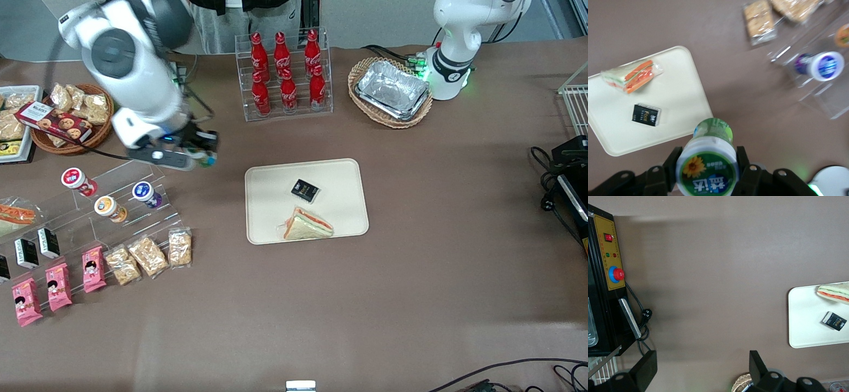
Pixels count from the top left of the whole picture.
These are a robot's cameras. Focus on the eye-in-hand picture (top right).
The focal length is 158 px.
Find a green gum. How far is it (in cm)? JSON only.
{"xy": [708, 159], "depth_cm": 12.2}
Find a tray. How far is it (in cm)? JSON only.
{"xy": [681, 102], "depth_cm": 48.9}
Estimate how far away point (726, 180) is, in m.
0.125
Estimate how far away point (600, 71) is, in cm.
46.5
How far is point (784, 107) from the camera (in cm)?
49.9
